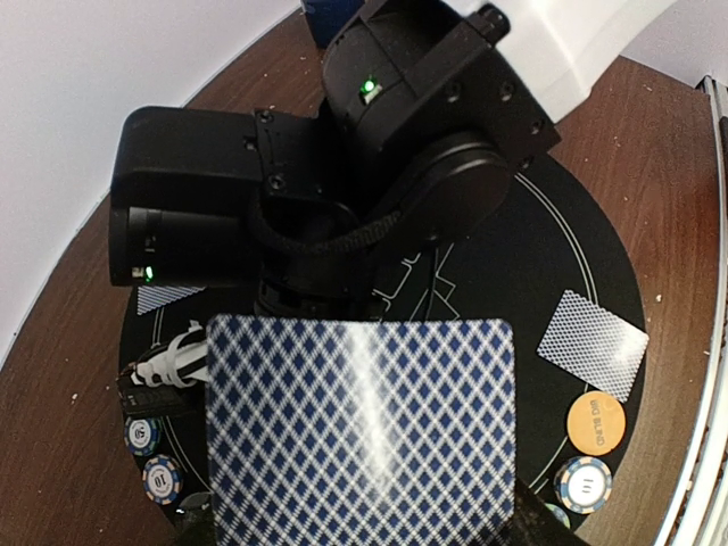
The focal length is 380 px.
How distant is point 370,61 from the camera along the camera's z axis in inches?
4.43

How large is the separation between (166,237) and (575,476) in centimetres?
27.0

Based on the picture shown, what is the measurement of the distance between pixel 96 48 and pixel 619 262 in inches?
25.16

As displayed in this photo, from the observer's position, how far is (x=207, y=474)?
0.262 meters

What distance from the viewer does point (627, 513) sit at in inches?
8.15

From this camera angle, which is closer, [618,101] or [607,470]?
[607,470]

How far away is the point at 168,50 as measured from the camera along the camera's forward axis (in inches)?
17.06

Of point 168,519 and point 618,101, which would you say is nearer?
point 168,519

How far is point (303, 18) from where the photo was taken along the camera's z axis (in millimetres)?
545

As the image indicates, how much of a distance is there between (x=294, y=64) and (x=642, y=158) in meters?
0.467

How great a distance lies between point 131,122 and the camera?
0.343 ft

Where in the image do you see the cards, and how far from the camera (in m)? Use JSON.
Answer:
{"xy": [358, 432], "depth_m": 0.063}

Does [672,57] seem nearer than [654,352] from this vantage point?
No

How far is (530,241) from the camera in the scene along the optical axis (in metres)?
0.308

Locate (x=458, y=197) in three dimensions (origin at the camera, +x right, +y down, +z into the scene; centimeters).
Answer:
(2.6, -2.6, 11.2)

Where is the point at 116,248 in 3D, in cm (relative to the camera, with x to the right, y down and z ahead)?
(-8.7, -1.2, 10.9)

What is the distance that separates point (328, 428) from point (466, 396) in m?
0.026

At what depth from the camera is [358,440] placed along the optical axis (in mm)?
63
